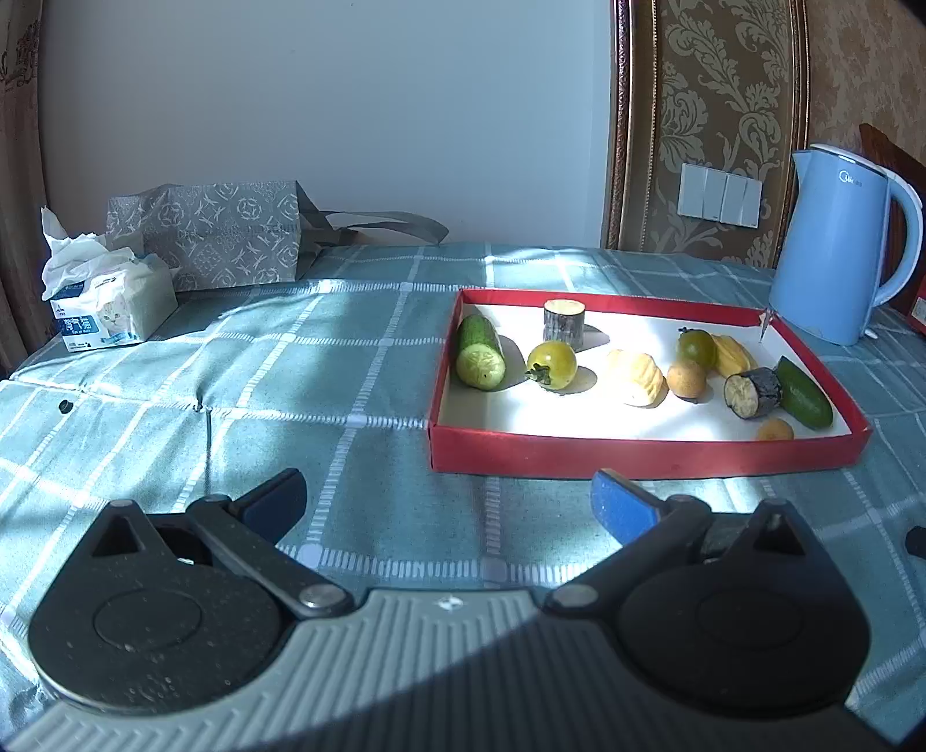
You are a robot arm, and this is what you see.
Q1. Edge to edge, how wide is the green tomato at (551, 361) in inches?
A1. approx. 1.3 inches

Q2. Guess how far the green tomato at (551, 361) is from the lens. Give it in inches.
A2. approx. 11.1 inches

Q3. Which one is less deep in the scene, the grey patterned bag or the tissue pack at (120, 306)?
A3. the tissue pack

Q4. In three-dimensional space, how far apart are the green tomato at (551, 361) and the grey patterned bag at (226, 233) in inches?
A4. approx. 15.9 inches

